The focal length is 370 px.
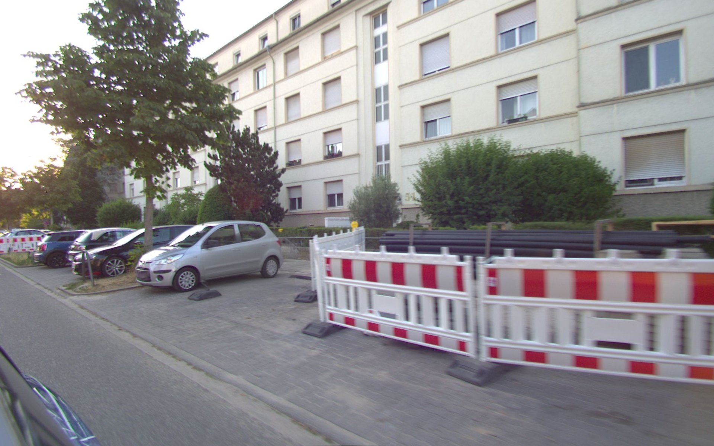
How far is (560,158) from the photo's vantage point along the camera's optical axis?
11717mm

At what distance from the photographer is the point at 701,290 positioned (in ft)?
9.32

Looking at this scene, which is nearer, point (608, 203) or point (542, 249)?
point (542, 249)

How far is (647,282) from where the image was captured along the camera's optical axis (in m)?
2.96

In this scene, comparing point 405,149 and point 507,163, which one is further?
point 405,149

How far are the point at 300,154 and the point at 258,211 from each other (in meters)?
4.87

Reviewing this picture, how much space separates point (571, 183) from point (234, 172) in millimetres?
17436

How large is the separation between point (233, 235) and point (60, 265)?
9.94 m

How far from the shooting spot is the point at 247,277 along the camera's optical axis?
8.55 meters

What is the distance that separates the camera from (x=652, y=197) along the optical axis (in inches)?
464

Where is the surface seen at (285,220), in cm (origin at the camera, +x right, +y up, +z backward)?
(-452, 5, -2546)

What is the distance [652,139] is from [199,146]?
1385 centimetres

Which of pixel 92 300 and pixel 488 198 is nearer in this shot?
pixel 92 300

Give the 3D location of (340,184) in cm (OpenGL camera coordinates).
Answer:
(-66, 218, -2222)

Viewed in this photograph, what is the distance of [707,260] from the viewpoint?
2.83 meters

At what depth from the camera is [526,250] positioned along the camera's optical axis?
23.4 feet

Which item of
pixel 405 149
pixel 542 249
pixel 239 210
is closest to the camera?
pixel 542 249

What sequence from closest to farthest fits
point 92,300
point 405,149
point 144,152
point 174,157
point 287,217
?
point 92,300 → point 144,152 → point 174,157 → point 405,149 → point 287,217

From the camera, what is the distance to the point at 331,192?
893 inches

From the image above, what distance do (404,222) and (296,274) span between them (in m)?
7.56

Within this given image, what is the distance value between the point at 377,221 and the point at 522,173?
4983 millimetres

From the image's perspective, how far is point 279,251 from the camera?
31.2ft

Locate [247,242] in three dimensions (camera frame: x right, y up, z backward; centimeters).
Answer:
(-242, -47, -862)
